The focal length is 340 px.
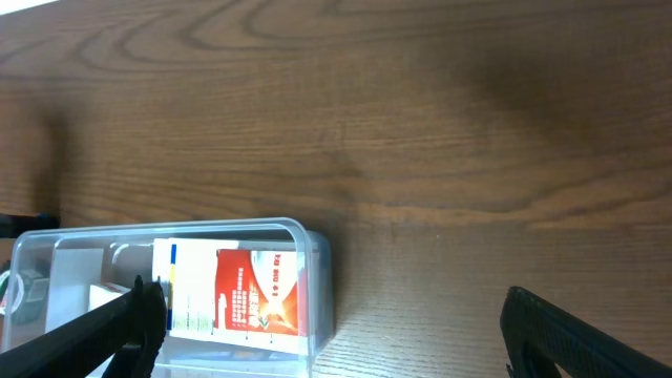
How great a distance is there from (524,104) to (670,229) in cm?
14.6

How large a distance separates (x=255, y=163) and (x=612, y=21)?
0.360m

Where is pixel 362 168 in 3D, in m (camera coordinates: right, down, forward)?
(0.030, -0.019, 0.343)

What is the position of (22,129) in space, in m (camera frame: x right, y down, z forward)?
(-0.471, -0.088, 0.512)

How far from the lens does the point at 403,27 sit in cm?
35.0

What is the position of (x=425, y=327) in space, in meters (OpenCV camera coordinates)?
(0.084, 0.126, 0.306)

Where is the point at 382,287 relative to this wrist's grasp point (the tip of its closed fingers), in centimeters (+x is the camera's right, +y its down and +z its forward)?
(4.7, 5.9, 22.7)

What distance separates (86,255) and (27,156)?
0.232m

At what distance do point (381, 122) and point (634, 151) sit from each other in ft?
0.695

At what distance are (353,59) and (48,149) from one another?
45.9cm

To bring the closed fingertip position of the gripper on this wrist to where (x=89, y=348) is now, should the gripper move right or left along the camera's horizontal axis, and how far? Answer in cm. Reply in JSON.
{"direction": "left", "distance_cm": 4.8}

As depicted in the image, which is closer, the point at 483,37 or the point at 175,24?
the point at 483,37

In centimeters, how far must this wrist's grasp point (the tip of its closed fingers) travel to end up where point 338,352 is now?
26.2

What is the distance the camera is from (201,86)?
0.419m

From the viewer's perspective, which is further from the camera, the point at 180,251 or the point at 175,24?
the point at 175,24

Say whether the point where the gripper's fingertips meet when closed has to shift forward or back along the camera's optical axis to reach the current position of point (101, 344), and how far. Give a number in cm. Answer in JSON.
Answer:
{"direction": "back", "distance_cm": 2.5}

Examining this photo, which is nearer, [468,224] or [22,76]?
[468,224]

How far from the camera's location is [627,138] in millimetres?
278

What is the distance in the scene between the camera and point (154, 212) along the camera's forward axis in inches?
16.34

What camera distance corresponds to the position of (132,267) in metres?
0.414

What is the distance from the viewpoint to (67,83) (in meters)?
0.495

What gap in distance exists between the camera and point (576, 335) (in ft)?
0.222

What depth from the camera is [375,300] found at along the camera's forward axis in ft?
1.057

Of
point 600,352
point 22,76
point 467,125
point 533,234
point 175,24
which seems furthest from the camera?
point 22,76

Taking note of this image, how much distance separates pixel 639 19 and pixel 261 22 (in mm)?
368

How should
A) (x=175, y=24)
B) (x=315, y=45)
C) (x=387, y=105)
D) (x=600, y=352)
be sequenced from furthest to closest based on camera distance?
(x=175, y=24)
(x=315, y=45)
(x=387, y=105)
(x=600, y=352)

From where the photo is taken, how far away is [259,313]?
286mm
